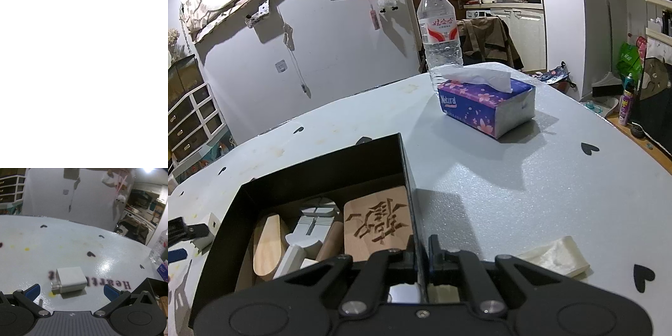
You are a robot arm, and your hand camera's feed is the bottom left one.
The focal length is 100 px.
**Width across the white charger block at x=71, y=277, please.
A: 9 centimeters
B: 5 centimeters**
B

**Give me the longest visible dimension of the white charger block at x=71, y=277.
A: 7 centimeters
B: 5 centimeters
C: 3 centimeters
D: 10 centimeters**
A

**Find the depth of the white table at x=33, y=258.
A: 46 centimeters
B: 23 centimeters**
B

